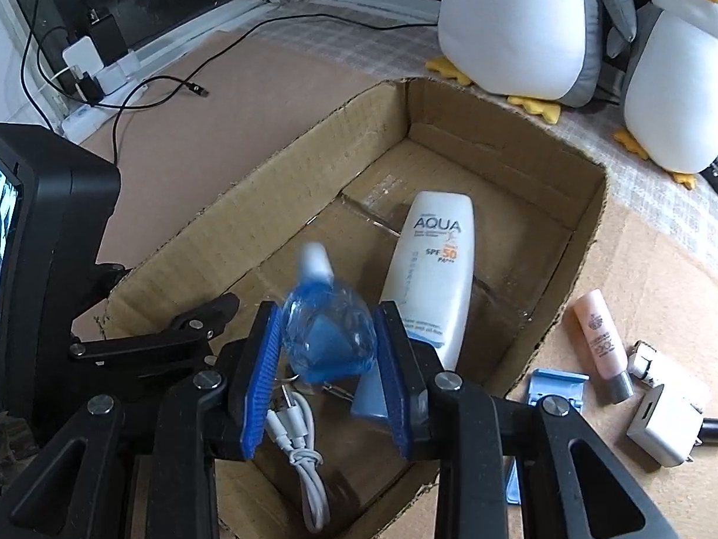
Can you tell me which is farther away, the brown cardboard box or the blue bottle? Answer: the brown cardboard box
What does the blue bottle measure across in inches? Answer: ~1.1 inches
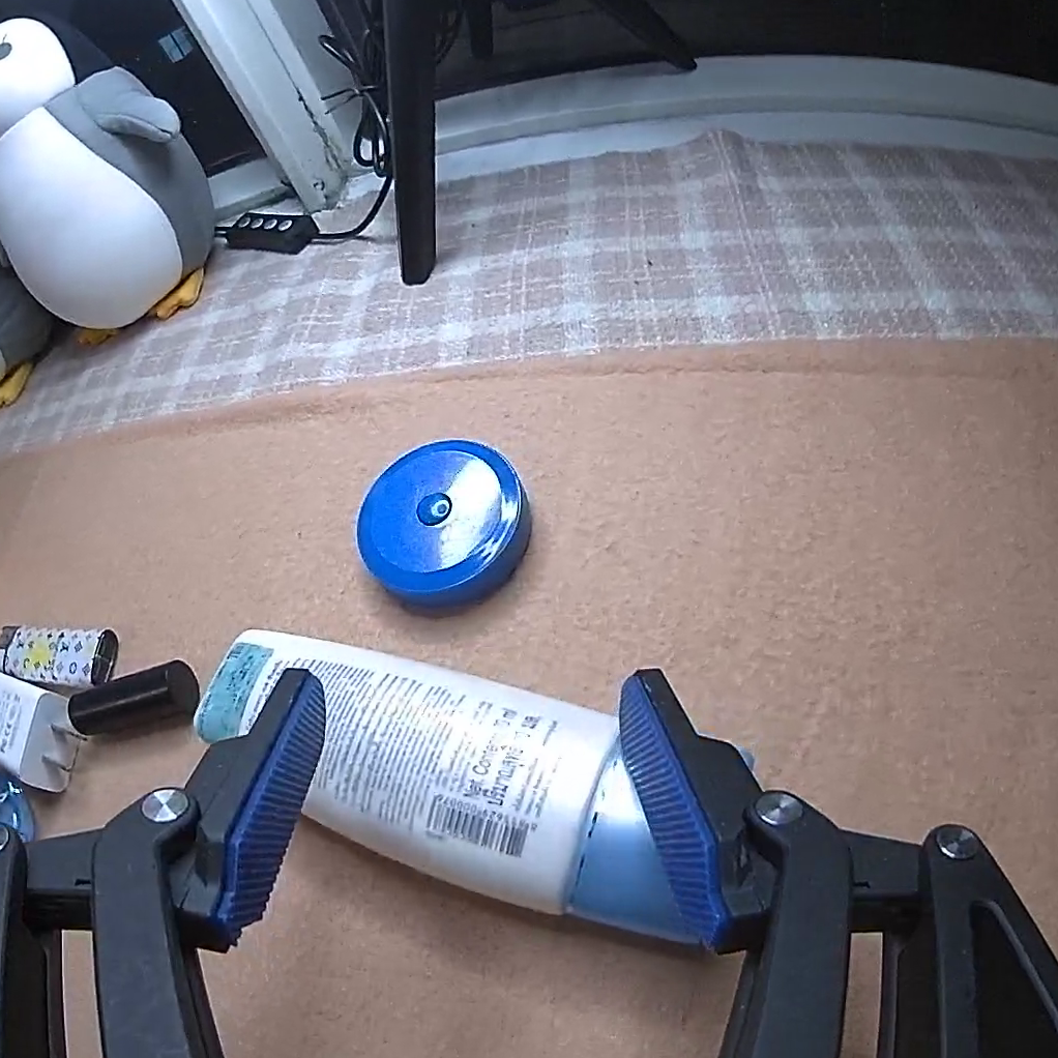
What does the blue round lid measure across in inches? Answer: ~1.9 inches
